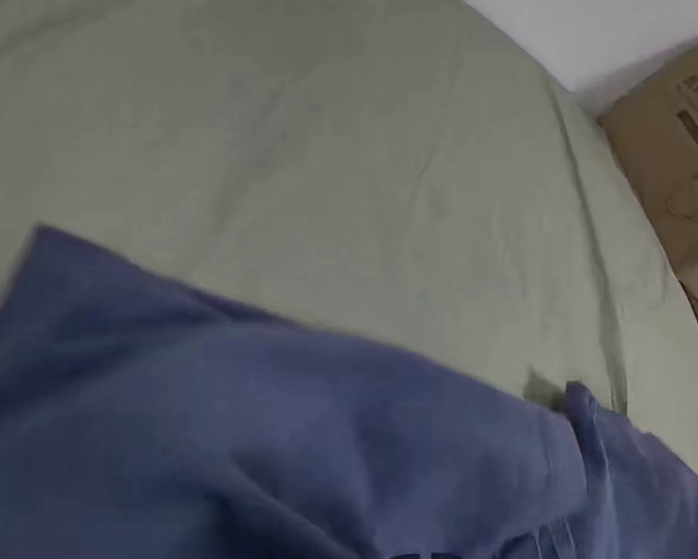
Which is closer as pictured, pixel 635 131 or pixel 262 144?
pixel 262 144

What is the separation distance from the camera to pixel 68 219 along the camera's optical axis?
0.143 meters

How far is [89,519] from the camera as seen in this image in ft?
0.316

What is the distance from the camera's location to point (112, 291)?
0.444ft

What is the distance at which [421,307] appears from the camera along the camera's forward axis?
21.6 centimetres

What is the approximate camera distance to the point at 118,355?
0.125m

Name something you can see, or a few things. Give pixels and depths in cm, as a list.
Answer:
- shirt (182, 465): 11.4 cm

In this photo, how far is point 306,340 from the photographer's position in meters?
0.157

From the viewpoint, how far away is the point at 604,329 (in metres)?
0.334

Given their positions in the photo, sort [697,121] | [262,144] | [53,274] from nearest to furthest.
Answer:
[53,274] < [262,144] < [697,121]

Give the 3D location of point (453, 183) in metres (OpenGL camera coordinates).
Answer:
(0.072, 0.071, -0.309)

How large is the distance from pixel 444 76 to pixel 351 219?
11.88 inches

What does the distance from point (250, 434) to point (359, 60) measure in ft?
1.041

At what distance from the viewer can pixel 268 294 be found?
172 millimetres

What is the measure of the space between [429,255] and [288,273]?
92 mm

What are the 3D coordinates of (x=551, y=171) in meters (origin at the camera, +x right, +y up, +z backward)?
(0.229, 0.136, -0.474)

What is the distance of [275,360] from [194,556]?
0.068m

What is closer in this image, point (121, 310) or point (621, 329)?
point (121, 310)
